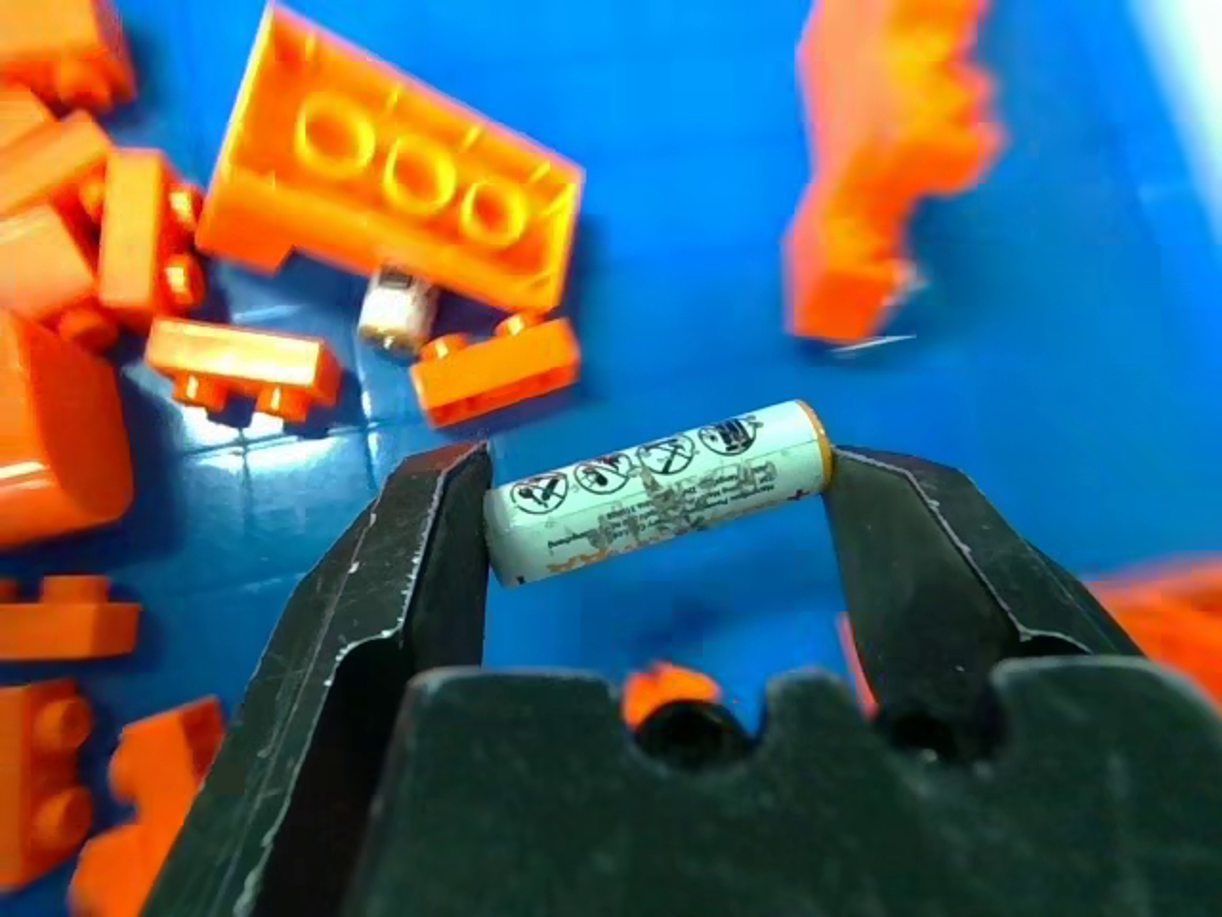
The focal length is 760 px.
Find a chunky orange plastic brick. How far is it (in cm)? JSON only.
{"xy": [65, 459], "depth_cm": 12.3}
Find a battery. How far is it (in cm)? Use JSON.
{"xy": [562, 520], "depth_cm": 10.4}
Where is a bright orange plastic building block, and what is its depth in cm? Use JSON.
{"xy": [354, 167], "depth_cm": 13.2}
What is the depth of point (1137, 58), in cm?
19.1
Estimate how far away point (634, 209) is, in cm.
17.0
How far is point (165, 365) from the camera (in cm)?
13.6
